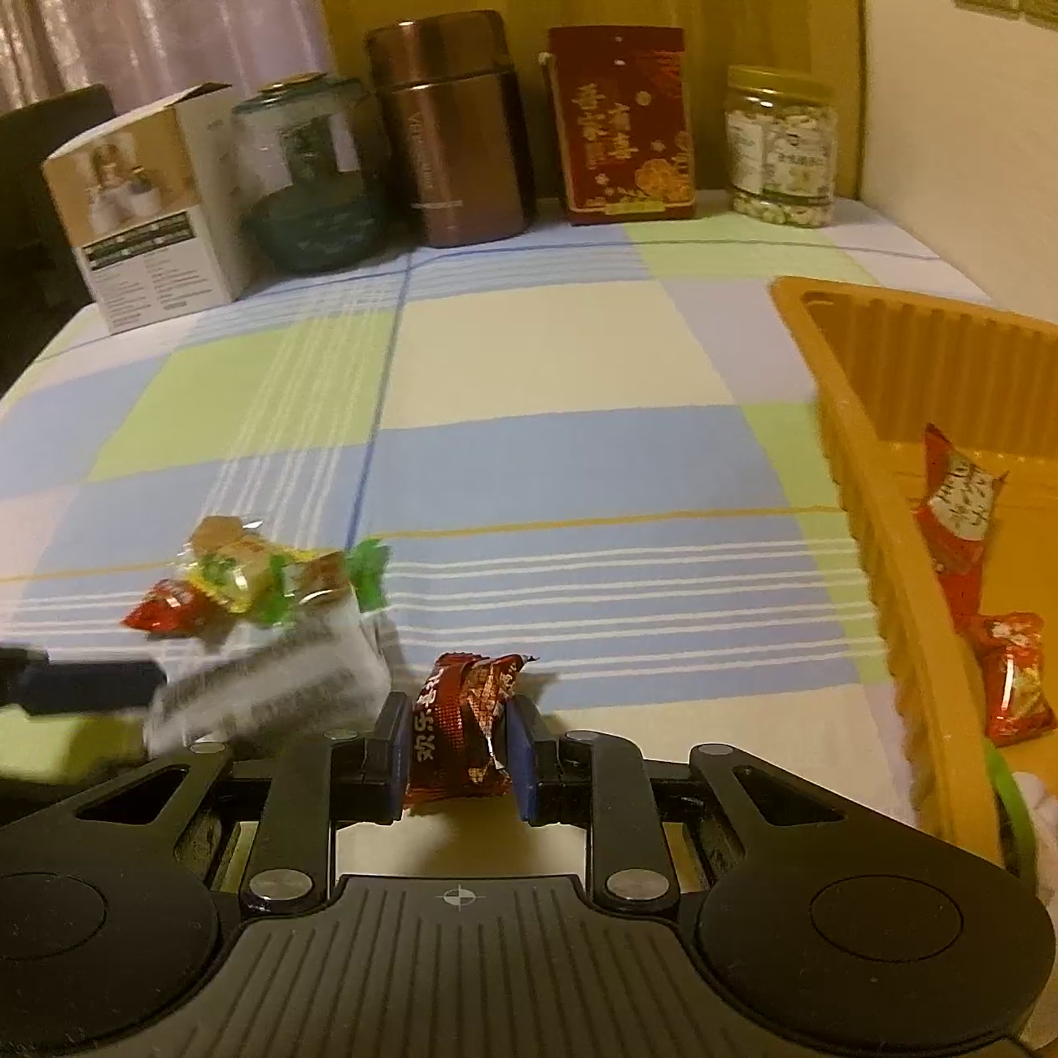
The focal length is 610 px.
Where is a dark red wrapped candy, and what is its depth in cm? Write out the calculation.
Position in the image: (460, 720)
Opposite edges: (449, 801), (479, 654)
Size in pixels = sqrt((479 - 449)^2 + (801 - 654)^2) = 150 px
Real size: about 3.7 cm
Distance = focal length * real size / size in pixels = 610 * 3.7 / 150 = 15.0 cm
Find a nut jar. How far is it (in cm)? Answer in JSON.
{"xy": [781, 146], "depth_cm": 34.5}
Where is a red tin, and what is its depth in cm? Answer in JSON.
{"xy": [627, 122], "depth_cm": 35.5}
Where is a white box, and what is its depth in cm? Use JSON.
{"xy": [150, 220], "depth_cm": 37.5}
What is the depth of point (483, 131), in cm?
36.7
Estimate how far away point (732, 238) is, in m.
0.380
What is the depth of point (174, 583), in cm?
21.4
